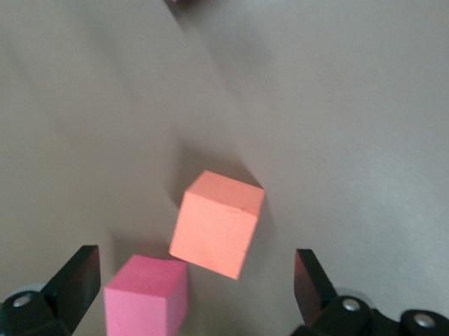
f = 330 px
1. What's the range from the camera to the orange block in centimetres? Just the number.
26.1
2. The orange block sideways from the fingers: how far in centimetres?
right 1.0
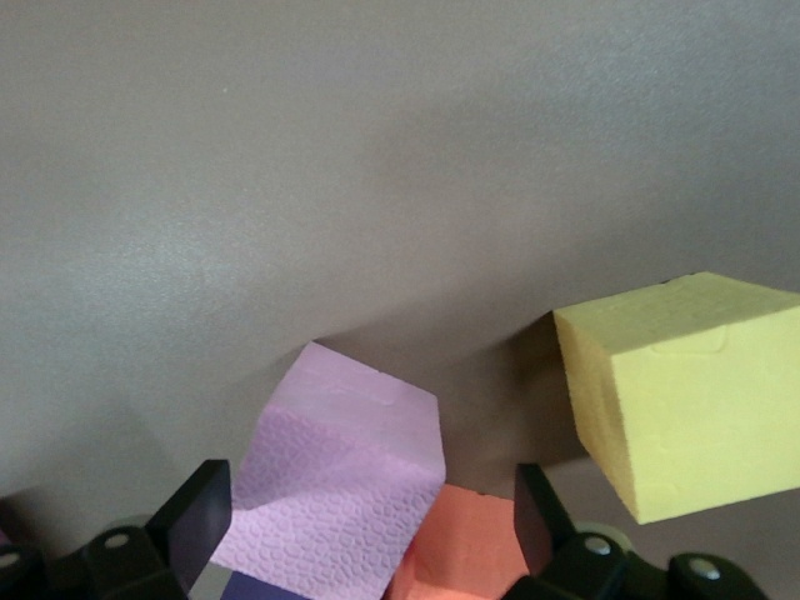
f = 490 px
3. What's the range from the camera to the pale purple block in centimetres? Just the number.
14.5
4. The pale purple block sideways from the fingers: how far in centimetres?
left 0.9
